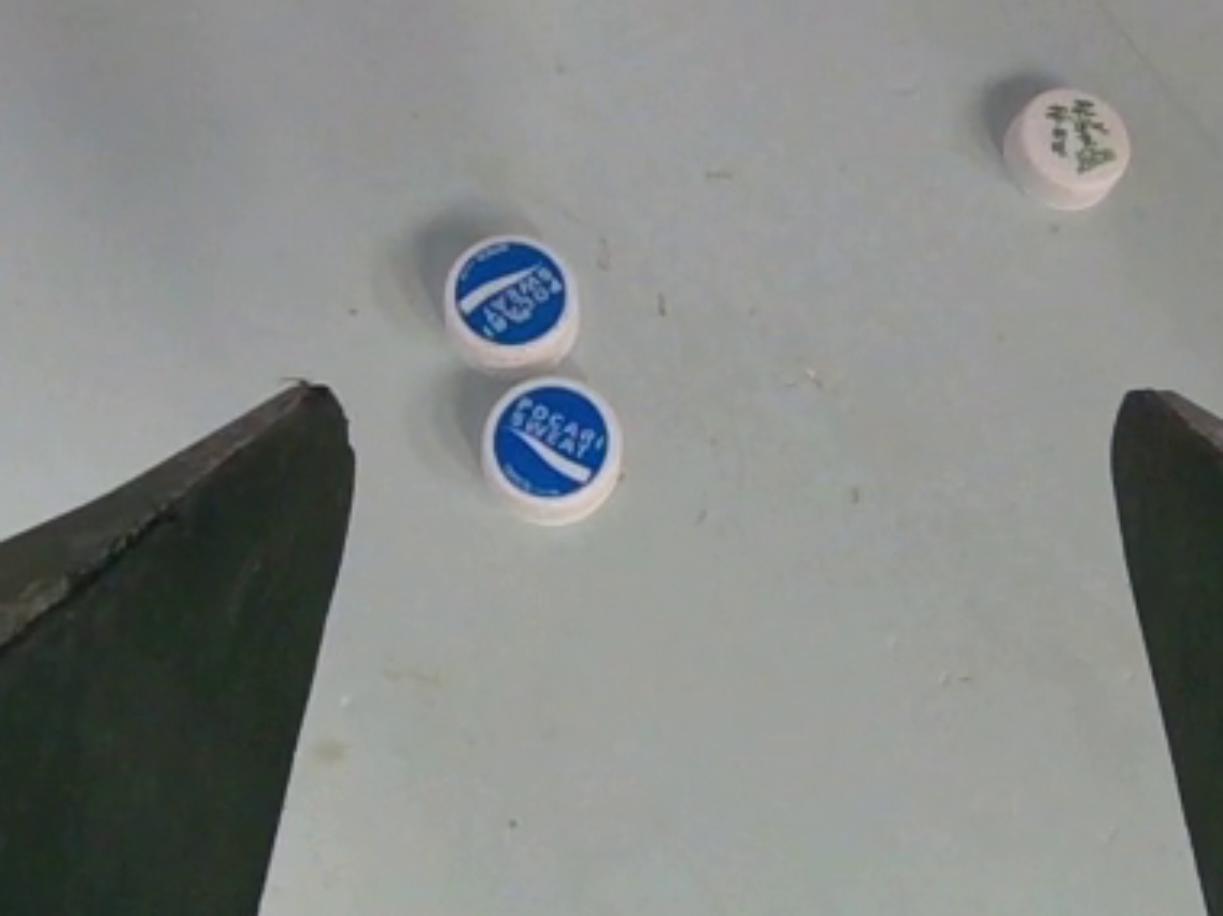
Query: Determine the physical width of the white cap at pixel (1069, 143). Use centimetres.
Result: 3.0 centimetres.
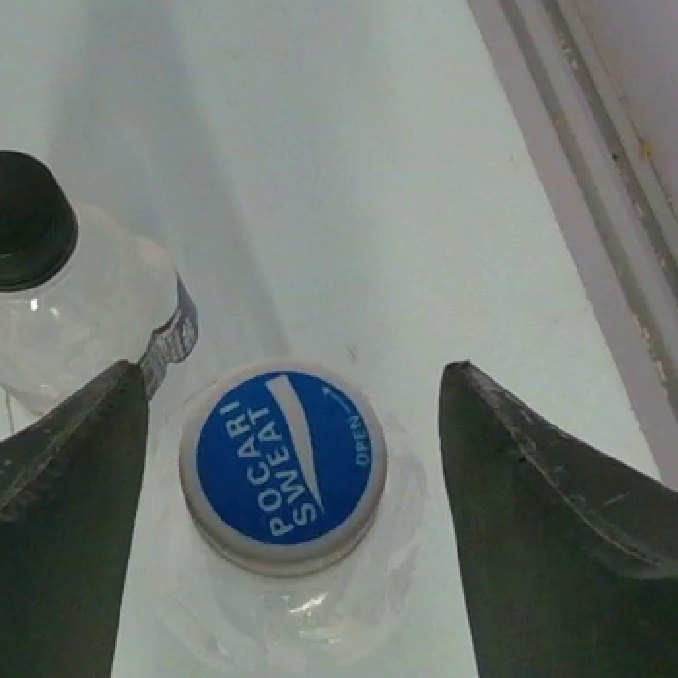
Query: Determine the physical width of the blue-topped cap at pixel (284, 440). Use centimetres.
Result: 2.8 centimetres.
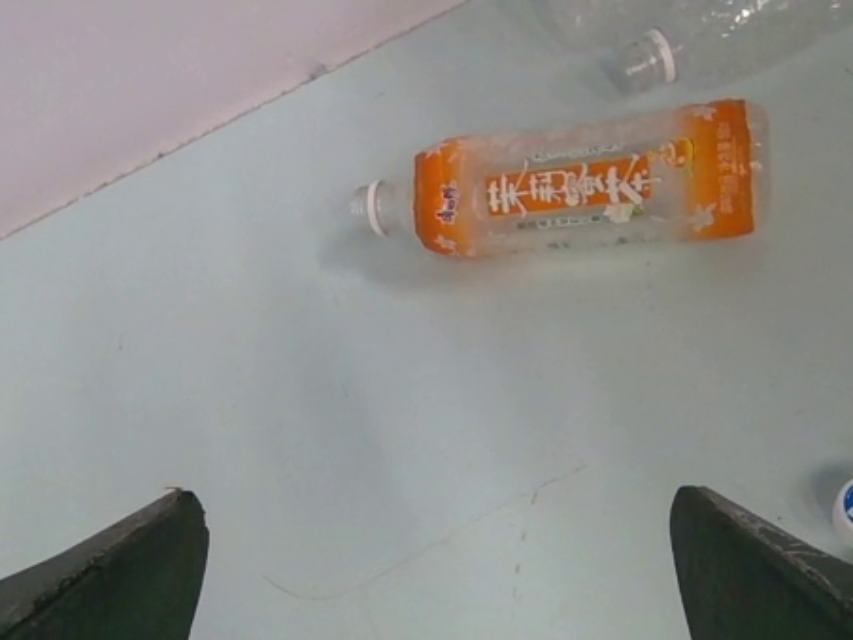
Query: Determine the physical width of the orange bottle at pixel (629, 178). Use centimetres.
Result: 5.7 centimetres.
